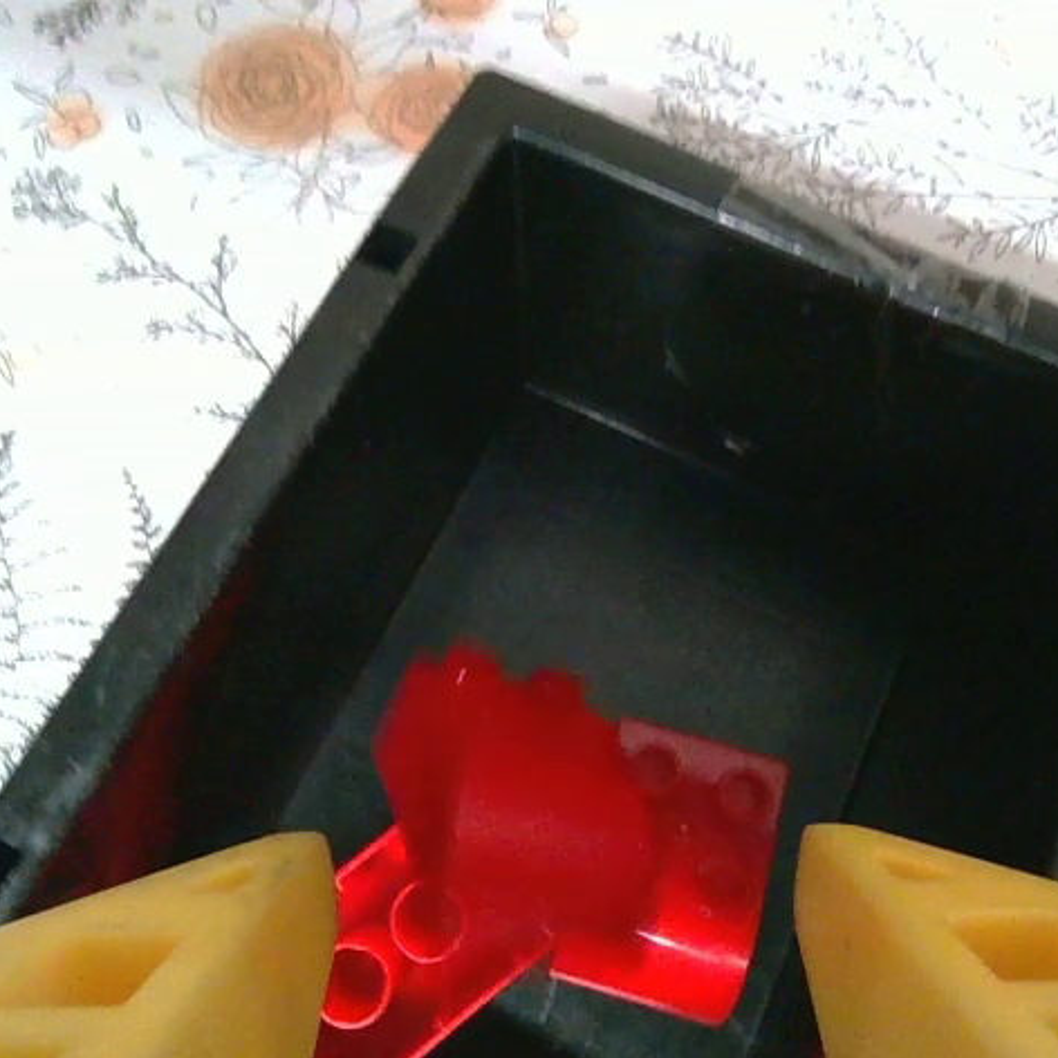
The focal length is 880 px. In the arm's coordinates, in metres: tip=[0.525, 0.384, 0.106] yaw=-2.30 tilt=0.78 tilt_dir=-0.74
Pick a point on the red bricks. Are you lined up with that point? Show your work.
Red bricks: at (550, 830)
Going straight down, the gripper lands at: (562, 864)
Gap right in the picture: about -0.002 m
Gap up in the picture: about 0.005 m
Picture right, in the arm's axes = (cos(yaw), sin(yaw)) = (cos(-2.30), sin(-2.30)) = (-0.666, -0.746)
Picture up, in the arm's axes = (-sin(yaw), cos(yaw)) = (0.746, -0.666)
Move = gap right * picture right + gap up * picture up = -0.002 * (-0.666, -0.746) + 0.005 * (0.746, -0.666) = (0.005, -0.002) m
New position = tip + move = (0.525, 0.384) + (0.005, -0.002) = (0.530, 0.382) m
Distance to move = sqrt(0.005^2 + (-0.002)^2) = 0.005 m
Lined up (within 0.02 m)? 0.005 < 0.02, so yes
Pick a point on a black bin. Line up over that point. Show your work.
Black bin: at (348, 449)
Going straight down, the gripper lands at: (562, 864)
Gap right in the picture: about -0.029 m
Gap up in the picture: about 0.055 m
Picture right, in the arm's axes = (cos(yaw), sin(yaw)) = (cos(-2.30), sin(-2.30)) = (-0.666, -0.746)
Picture up, in the arm's axes = (-sin(yaw), cos(yaw)) = (0.746, -0.666)
Move = gap right * picture right + gap up * picture up = -0.029 * (-0.666, -0.746) + 0.055 * (0.746, -0.666) = (0.060, -0.015) m
New position = tip + move = (0.525, 0.384) + (0.060, -0.015) = (0.585, 0.369) m
Distance to move = sqrt(0.060^2 + (-0.015)^2) = 0.062 m
Already lined up (within 0.02 m)? 0.062 >= 0.02, so no
